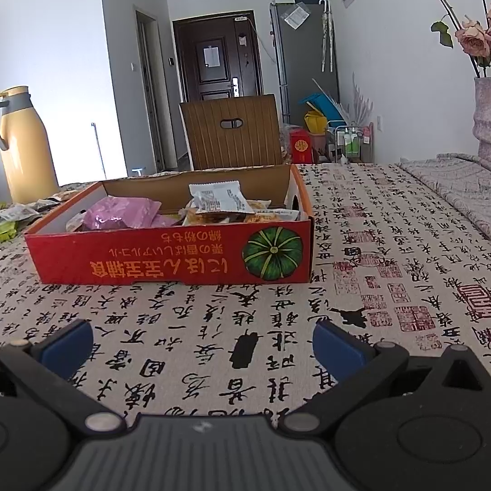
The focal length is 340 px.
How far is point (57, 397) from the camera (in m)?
0.06
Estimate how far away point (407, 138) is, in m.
1.34
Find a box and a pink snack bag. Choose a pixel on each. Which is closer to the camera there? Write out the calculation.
Box: pixel (234, 252), depth ≈ 32.6 cm
Pink snack bag: pixel (113, 211), depth ≈ 39.9 cm
Compare the depths: 32.6 < 39.9
Closer to the camera: box
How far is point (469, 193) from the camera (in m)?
0.49
